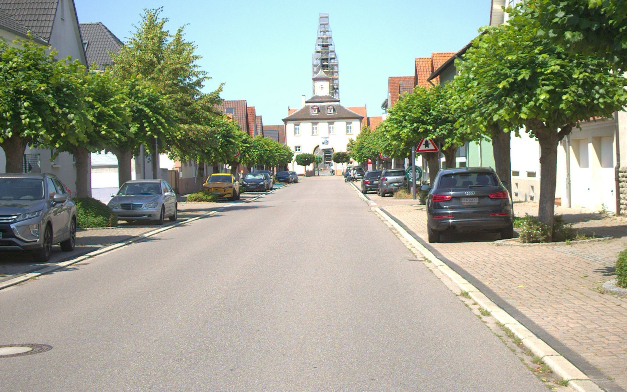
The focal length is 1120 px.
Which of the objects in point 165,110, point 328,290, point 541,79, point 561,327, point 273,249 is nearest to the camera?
point 561,327

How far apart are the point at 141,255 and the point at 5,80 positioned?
20.0 feet

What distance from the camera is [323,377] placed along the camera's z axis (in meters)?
8.42

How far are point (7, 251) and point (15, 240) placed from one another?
0.80 ft

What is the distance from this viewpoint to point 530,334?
1056 centimetres

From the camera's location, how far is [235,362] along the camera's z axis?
8954mm

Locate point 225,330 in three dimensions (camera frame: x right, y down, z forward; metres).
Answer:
(-0.82, 1.31, 10.67)

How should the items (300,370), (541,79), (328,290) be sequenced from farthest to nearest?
(541,79)
(328,290)
(300,370)

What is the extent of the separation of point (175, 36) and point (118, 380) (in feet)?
128

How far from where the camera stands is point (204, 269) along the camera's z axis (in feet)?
58.8

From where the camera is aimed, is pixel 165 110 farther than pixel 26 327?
Yes

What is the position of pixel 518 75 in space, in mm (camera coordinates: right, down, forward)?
(3848, -2146, 20829)

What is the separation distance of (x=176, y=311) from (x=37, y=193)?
39.6ft

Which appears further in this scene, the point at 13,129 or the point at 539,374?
the point at 13,129

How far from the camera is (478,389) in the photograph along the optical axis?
8.00m

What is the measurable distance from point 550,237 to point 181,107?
84.9ft

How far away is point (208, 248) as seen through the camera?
23177 millimetres

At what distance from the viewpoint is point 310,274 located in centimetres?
1682

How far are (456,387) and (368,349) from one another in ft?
5.70

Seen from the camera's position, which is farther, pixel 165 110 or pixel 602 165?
pixel 165 110

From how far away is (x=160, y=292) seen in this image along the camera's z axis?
14.5m

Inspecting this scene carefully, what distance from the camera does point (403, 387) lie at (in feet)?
26.0

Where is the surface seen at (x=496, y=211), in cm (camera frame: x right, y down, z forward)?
(386, 40, 2333)
